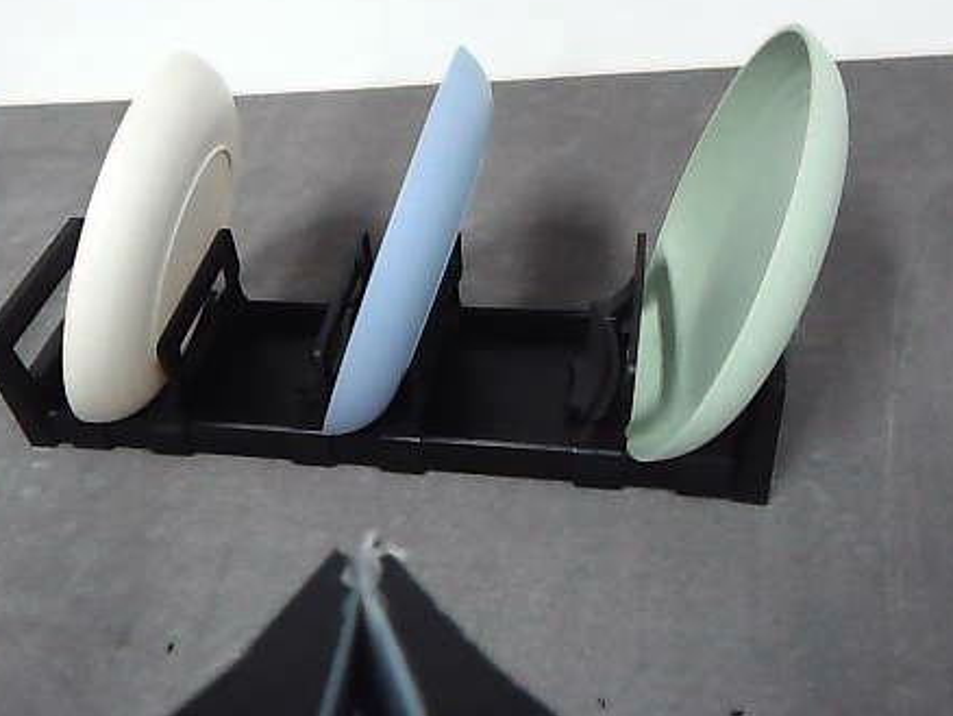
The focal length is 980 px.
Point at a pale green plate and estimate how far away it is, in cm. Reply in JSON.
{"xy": [749, 223], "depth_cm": 45.6}
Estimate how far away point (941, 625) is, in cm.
40.9
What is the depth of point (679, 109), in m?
0.715
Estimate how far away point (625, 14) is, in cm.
74.0
